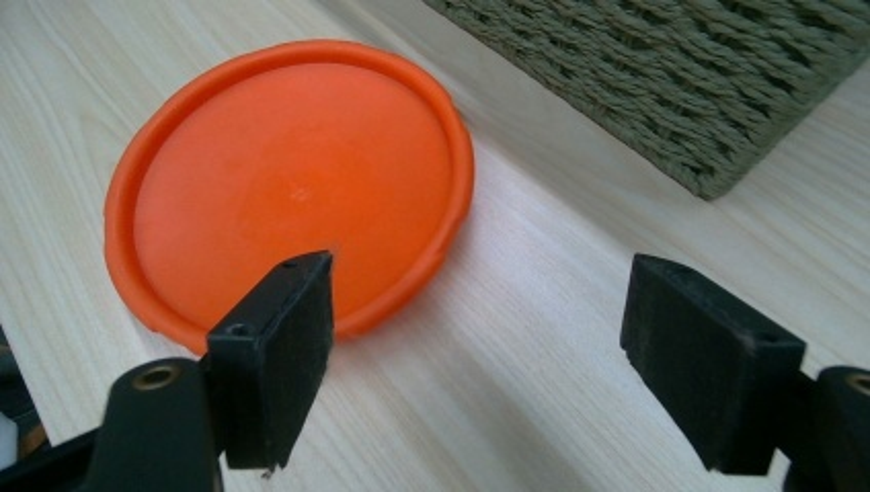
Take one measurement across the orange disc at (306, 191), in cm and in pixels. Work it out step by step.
Actual size ~ 14.8 cm
Edges: (105, 211), (473, 175)
Size in pixels = sqrt((473 - 105)**2 + (211 - 175)**2) = 370 px
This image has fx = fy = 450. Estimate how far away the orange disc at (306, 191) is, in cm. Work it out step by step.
Depth = focal length * actual size / size in pixels = 450 * 14.8 / 370 = 18.0 cm
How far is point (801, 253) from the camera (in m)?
0.172
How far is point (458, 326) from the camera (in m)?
0.170
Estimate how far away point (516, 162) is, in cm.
20.0
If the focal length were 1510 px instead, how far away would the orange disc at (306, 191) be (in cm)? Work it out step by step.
Depth = focal length * actual size / size in pixels = 1510 * 14.8 / 370 = 60.4 cm
